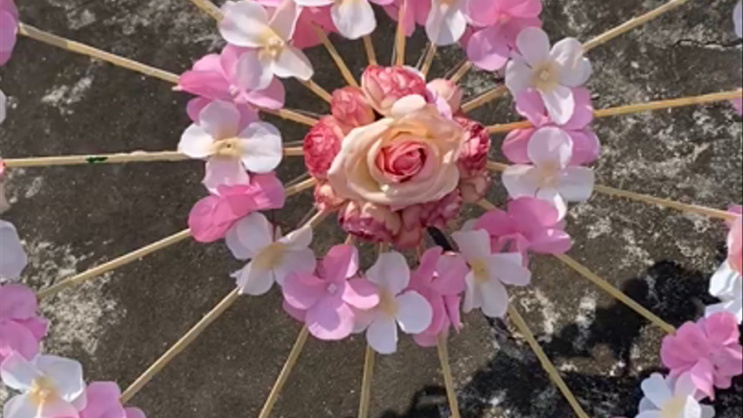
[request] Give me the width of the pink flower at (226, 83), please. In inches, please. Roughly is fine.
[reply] 2 inches
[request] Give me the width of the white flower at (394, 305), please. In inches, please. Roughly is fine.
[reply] 2 inches
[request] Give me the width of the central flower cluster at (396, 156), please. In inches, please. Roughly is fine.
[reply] 4 inches
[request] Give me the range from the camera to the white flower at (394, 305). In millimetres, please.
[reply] 823 millimetres
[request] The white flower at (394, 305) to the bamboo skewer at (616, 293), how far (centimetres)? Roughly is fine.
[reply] 13 centimetres
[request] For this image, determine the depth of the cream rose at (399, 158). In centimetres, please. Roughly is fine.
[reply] 79 centimetres
